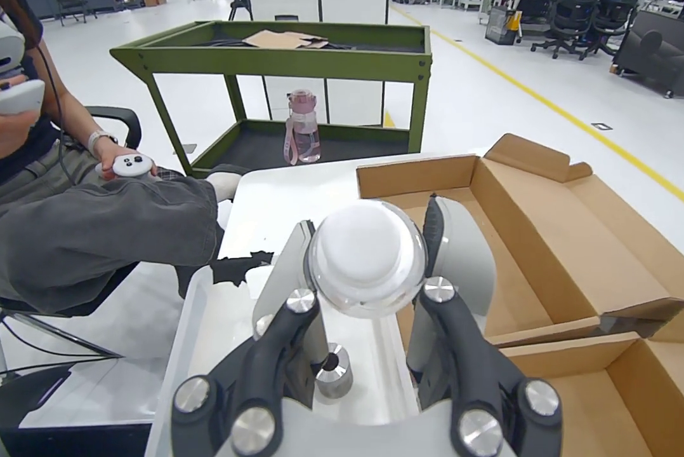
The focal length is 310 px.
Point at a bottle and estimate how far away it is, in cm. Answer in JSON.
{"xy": [302, 143], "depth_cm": 95.2}
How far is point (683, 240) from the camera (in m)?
1.24
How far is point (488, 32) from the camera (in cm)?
385.9
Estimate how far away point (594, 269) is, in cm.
36.2
